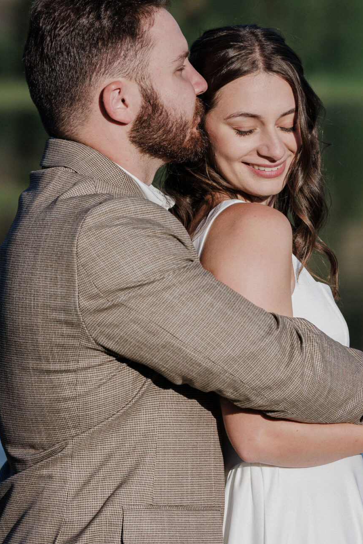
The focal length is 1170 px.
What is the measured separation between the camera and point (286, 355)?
2.05 metres

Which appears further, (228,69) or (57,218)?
(228,69)

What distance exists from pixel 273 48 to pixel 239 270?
650 millimetres

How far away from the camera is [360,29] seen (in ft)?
235

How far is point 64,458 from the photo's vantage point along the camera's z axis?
6.89 ft

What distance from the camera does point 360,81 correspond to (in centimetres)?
6815

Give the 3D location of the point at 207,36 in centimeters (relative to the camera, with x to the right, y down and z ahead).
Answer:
(6, -54, 267)

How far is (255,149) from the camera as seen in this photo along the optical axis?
103 inches

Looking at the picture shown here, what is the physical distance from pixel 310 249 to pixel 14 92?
55542mm

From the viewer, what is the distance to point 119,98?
2.19 m

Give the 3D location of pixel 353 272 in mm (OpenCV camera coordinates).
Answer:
(2627, 10, 17938)

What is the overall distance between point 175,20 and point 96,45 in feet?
0.69

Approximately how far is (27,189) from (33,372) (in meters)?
0.37

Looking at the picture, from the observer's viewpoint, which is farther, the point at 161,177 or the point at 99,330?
the point at 161,177

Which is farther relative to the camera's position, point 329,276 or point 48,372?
point 329,276

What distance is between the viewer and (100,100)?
2.20m

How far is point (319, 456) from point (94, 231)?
2.05 feet

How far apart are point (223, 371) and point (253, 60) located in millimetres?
890

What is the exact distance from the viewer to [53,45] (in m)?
2.18

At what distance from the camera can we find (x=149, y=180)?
2339mm

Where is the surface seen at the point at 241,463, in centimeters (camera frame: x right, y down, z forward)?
(12, 38, 232)
